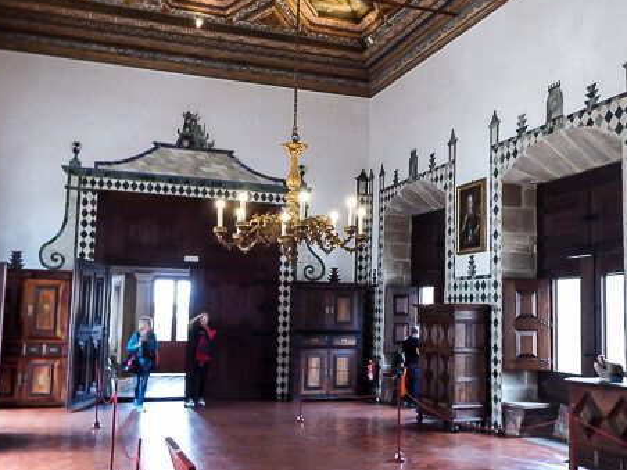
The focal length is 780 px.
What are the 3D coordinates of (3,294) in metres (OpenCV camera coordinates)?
(-4.21, 0.82, 11.30)

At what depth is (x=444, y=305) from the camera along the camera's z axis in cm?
1031

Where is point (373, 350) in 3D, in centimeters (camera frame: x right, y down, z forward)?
(110, 208, 1411)

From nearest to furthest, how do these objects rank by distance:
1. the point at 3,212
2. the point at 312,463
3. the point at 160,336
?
the point at 312,463
the point at 3,212
the point at 160,336

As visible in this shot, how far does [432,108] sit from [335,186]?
296 cm

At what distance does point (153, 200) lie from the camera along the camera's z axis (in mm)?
13713

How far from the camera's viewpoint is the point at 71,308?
1244 centimetres

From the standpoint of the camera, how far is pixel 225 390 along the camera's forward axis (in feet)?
45.4

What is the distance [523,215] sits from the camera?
10.2 metres

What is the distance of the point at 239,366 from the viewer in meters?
13.9

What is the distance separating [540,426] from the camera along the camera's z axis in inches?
344

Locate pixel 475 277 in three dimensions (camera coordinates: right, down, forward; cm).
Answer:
(226, 60, 1076)

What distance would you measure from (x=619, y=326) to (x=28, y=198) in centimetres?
930

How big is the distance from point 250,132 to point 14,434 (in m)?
6.71

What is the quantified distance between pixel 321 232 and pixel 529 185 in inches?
120

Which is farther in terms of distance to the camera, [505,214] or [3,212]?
[3,212]

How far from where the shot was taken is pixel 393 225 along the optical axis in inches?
550

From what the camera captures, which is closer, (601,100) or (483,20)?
(601,100)

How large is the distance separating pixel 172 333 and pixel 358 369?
8.03 m

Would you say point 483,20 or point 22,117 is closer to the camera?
point 483,20

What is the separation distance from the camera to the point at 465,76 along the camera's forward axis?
1123cm

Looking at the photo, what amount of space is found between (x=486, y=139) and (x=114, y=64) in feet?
21.9

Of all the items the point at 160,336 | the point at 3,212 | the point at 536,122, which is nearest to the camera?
the point at 536,122
